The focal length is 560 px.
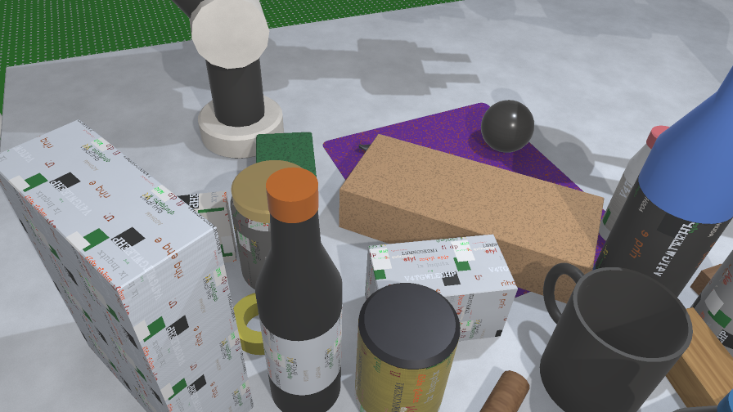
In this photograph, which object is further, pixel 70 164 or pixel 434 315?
pixel 434 315

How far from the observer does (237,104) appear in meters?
0.665

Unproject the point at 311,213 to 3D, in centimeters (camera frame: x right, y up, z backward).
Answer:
(-3.2, -0.5, -32.3)

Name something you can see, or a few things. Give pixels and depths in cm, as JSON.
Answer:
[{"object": "can", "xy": [404, 349], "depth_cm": 38.3}, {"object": "bottle", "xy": [299, 299], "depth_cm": 35.6}, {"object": "box", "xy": [131, 270], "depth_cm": 29.0}]

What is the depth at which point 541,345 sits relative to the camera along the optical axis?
518 mm

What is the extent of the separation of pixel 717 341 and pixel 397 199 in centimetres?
31.4

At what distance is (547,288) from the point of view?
50.8 cm

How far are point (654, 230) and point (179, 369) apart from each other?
1.231 ft

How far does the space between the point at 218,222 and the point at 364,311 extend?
20.0 centimetres

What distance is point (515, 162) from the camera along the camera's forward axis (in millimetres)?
715

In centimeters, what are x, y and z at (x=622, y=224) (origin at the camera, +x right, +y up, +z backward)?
(22.3, -1.6, -48.5)

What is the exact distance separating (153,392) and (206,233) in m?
0.139

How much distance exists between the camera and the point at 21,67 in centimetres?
83.3

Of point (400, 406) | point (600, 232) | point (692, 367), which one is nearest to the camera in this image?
point (400, 406)

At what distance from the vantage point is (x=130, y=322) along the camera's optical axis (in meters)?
0.301

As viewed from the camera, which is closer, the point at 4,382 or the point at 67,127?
the point at 67,127

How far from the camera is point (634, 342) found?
0.489 meters

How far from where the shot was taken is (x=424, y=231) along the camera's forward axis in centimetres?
56.8
